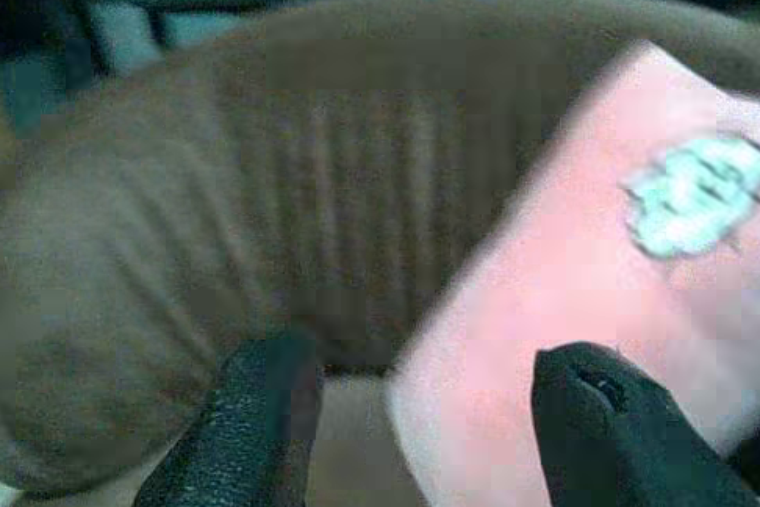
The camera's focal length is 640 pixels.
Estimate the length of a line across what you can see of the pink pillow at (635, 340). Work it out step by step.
Physical span: about 23.1 cm
Endpoints: (505, 213), (739, 442)
Span in the image = sqrt((739 - 505)^2 + (442 - 213)^2) = 327 px
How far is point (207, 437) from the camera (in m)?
0.07
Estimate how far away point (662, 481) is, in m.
0.07
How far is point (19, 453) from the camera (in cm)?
56.6
